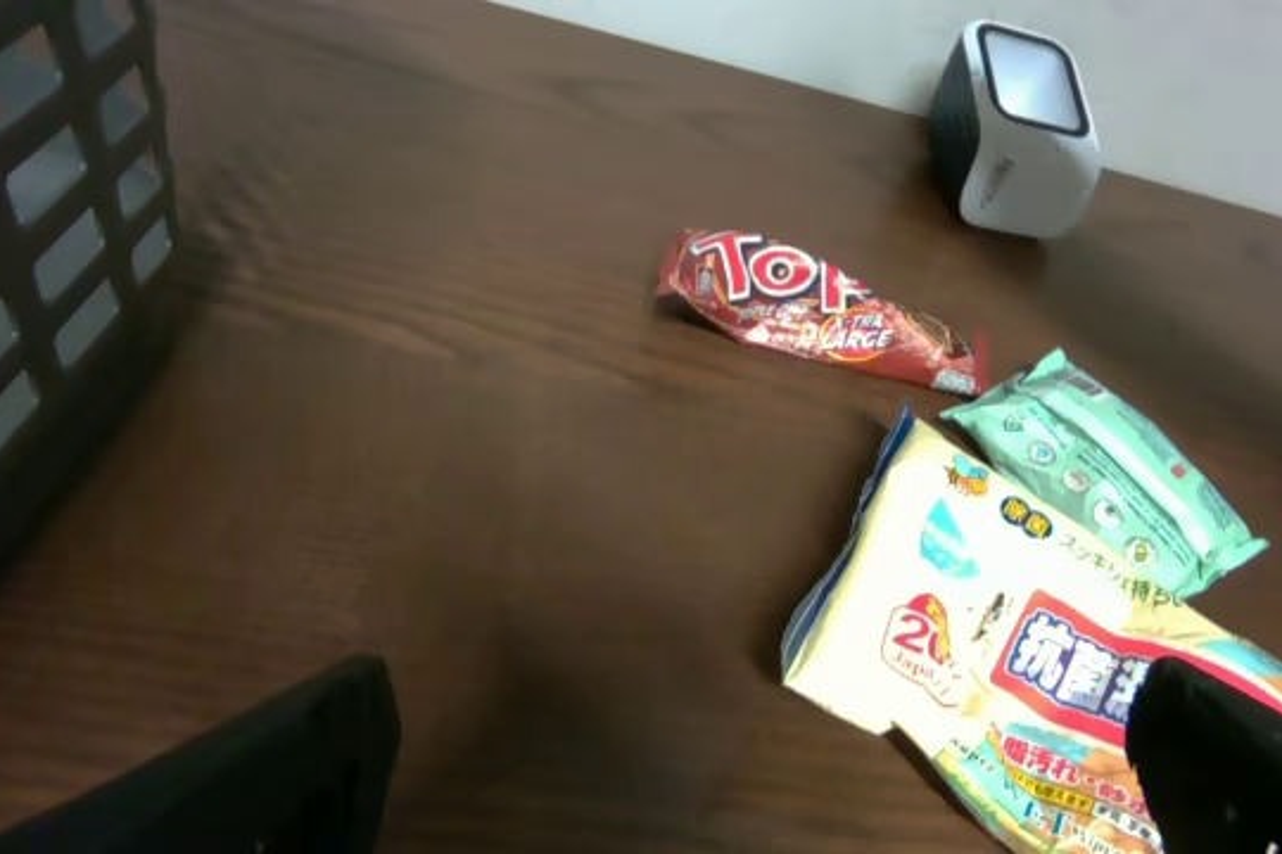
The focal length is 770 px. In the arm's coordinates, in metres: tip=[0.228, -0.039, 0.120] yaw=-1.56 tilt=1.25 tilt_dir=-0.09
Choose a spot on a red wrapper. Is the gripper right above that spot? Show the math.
Red wrapper: pixel (787, 304)
Where the gripper would land: below the picture
Gap right in the picture: about 0.043 m
Gap up in the picture: about 0.229 m
Picture right, in the arm's axes = (cos(yaw), sin(yaw)) = (cos(-1.56), sin(-1.56)) = (0.011, -1.000)
Picture up, in the arm's axes = (-sin(yaw), cos(yaw)) = (1.000, 0.011)
Move = gap right * picture right + gap up * picture up = 0.043 * (0.011, -1.000) + 0.229 * (1.000, 0.011) = (0.229, -0.040) m
Goal = tip + move = (0.228, -0.039) + (0.229, -0.040) = (0.457, -0.079) m
Distance to move = sqrt(0.229^2 + (-0.040)^2) = 0.232 m
Lined up (within 0.02 m)? 0.232 >= 0.02, so no
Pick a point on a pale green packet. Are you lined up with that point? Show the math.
Pale green packet: pixel (1067, 437)
Where the gripper would land: below the picture
Gap right in the picture: about 0.166 m
Gap up in the picture: about 0.182 m
Picture right, in the arm's axes = (cos(yaw), sin(yaw)) = (cos(-1.56), sin(-1.56)) = (0.011, -1.000)
Picture up, in the arm's axes = (-sin(yaw), cos(yaw)) = (1.000, 0.011)
Move = gap right * picture right + gap up * picture up = 0.166 * (0.011, -1.000) + 0.182 * (1.000, 0.011) = (0.184, -0.164) m
Goal = tip + move = (0.228, -0.039) + (0.184, -0.164) = (0.412, -0.203) m
Distance to move = sqrt(0.184^2 + (-0.164)^2) = 0.246 m
Lined up (within 0.02 m)? 0.246 >= 0.02, so no
